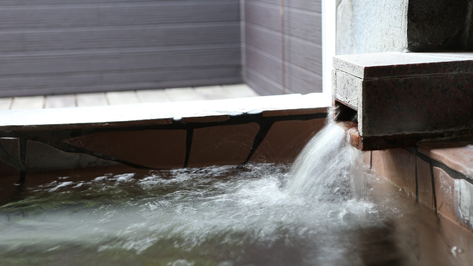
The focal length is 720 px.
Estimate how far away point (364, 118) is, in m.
1.952
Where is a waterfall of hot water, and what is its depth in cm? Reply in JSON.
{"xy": [328, 167], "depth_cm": 214.9}
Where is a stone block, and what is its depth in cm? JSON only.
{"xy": [138, 147], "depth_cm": 234.4}
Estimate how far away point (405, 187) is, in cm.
205.8
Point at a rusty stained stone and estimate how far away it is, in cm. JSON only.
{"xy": [444, 194], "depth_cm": 187.4}
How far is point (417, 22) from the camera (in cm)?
229.4
